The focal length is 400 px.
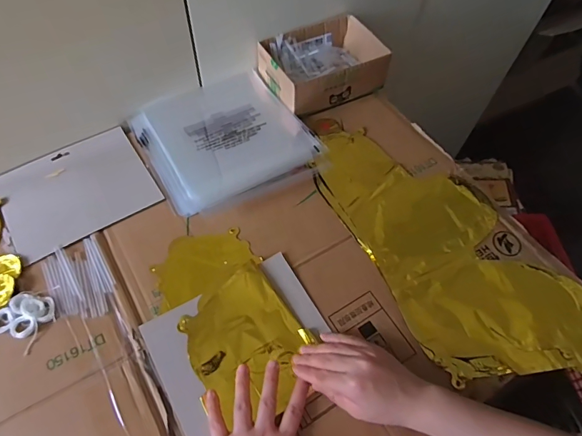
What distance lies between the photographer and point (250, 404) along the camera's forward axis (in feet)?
1.440

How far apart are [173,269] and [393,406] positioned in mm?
303

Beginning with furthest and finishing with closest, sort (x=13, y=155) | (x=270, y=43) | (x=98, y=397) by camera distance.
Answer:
(x=270, y=43)
(x=13, y=155)
(x=98, y=397)

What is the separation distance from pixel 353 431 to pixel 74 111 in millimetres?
586

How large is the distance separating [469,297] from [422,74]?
112.1 centimetres

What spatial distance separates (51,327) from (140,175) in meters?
0.235

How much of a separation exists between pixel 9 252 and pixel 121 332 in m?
0.192

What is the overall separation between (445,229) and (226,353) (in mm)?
342

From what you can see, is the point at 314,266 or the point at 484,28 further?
the point at 484,28

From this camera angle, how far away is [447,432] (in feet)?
1.353

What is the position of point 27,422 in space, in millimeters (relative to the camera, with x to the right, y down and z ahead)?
(-276, 214, 416)

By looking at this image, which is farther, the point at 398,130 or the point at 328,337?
the point at 398,130

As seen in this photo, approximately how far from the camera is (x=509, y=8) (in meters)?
1.147

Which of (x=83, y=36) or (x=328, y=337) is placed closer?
(x=328, y=337)

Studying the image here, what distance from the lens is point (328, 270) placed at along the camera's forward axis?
1.733 ft

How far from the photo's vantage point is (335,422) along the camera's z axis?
1.448 feet

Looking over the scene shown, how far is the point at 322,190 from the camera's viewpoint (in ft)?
1.933

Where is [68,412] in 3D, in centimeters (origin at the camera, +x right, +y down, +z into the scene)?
(-23.6, 20.7, 42.3)

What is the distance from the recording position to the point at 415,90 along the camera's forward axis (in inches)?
58.19

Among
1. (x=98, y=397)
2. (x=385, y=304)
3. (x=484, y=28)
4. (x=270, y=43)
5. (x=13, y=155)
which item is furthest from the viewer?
(x=484, y=28)

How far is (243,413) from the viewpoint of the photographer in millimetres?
425

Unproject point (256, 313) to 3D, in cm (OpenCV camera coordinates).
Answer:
(-4.2, 11.6, 48.5)

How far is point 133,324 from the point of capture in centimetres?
47.8
